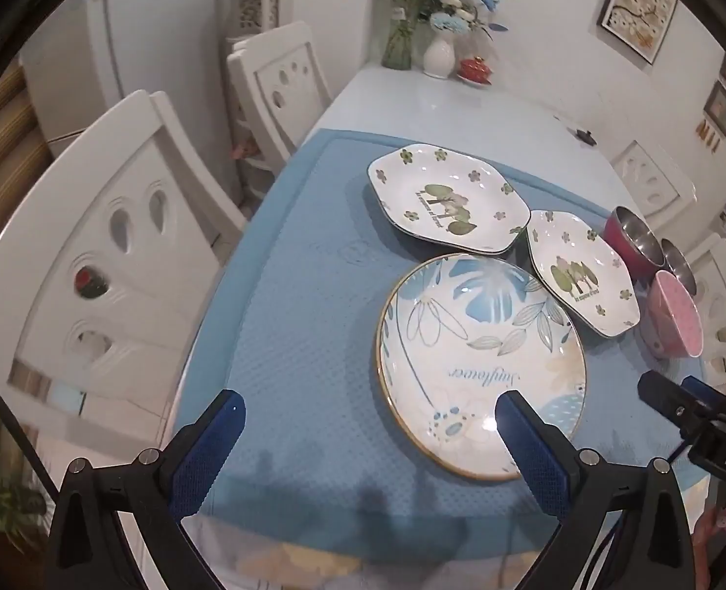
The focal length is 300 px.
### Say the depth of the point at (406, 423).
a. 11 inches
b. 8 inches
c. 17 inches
b

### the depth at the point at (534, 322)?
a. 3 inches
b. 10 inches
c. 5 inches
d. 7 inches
b

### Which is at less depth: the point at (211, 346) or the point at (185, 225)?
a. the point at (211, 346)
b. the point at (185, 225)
a

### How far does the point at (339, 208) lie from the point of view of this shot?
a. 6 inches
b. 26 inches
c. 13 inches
c

